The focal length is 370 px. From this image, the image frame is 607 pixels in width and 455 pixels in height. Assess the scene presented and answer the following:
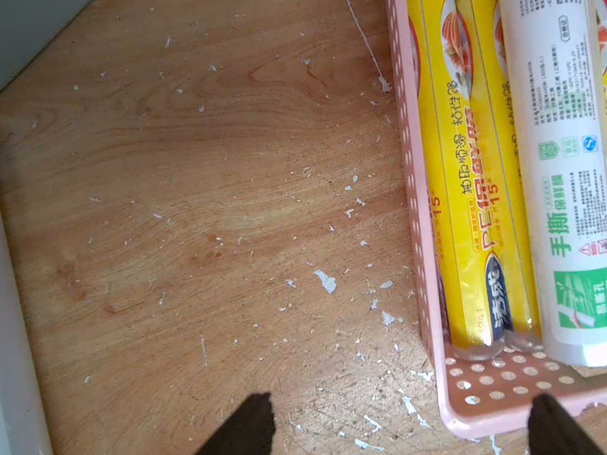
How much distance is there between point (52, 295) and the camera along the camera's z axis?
29.5cm

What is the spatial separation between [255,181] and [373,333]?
13.5 centimetres

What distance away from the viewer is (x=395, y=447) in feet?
0.921

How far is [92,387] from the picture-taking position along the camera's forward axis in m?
0.296

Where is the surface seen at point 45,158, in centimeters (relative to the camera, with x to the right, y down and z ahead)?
(-16.2, -4.4, 29.0)

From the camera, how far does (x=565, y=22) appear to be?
0.171m

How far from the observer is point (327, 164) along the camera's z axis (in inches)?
10.74

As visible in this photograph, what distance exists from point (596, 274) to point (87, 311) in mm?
321

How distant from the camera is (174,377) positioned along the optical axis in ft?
0.956

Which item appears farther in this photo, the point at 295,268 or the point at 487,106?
the point at 295,268

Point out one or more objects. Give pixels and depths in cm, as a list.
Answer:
- pink basket (509,410): 19.1 cm

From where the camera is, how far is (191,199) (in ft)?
0.930

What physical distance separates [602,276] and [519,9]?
0.151 m

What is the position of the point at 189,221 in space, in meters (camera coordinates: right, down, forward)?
(-0.074, -0.005, 0.284)

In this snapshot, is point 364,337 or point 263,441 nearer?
point 263,441

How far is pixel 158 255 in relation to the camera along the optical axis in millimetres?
288

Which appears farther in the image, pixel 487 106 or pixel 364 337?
pixel 364 337

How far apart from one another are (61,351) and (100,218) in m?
0.085
